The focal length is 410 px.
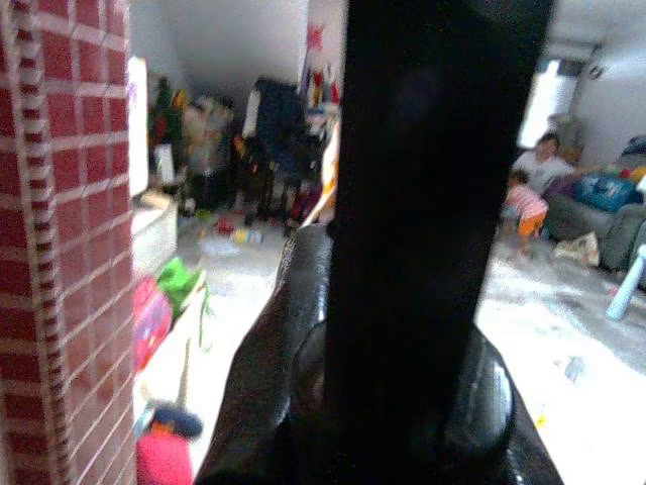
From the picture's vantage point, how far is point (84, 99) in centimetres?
41.5

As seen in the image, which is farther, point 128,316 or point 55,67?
point 128,316

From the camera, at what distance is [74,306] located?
44.4cm

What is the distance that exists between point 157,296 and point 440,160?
93.6 cm

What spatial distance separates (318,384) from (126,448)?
28.18 inches

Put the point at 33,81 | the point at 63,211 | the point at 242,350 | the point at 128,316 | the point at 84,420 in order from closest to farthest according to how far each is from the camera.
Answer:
the point at 242,350, the point at 33,81, the point at 63,211, the point at 84,420, the point at 128,316

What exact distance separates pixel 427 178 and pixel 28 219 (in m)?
0.427

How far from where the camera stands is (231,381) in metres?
0.065

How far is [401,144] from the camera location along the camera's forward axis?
0.051 m

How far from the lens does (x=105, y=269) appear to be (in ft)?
1.644

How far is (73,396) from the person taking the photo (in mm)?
464

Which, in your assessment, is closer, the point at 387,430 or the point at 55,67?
the point at 387,430

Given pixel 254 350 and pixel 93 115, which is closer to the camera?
pixel 254 350

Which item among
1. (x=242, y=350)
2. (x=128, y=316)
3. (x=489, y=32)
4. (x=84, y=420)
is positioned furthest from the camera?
(x=128, y=316)

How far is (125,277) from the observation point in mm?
557

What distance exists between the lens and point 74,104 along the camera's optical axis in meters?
0.398

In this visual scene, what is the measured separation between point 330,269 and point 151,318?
2.890ft

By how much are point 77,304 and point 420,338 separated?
1.598 feet

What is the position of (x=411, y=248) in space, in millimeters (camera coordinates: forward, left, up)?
(54, -11, -1)

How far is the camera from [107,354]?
20.91 inches

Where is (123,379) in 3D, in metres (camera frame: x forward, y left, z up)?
(0.590, 0.290, -0.202)

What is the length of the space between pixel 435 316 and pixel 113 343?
58.8 centimetres

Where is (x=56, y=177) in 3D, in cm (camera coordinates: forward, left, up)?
(38.5, 25.2, 5.8)
